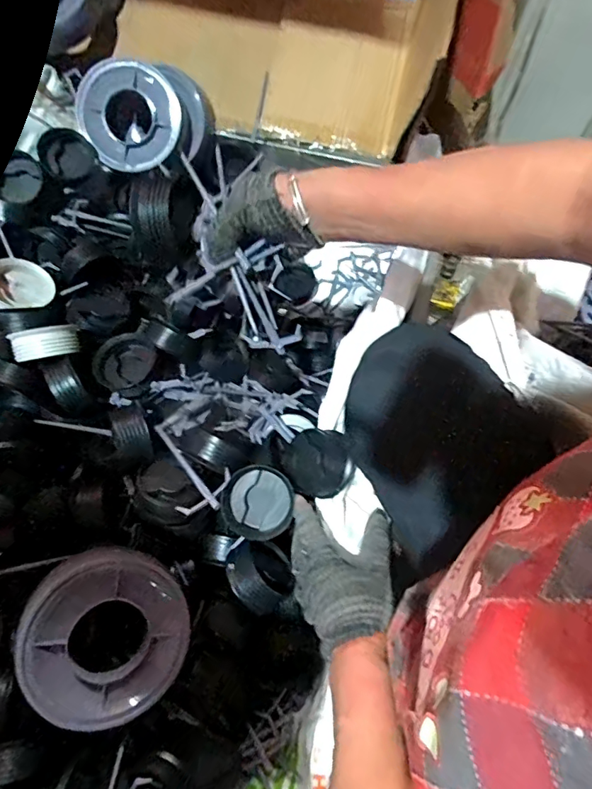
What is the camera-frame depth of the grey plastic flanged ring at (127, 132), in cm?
72.4
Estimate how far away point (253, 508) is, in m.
0.497
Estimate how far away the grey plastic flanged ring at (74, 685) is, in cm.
47.3
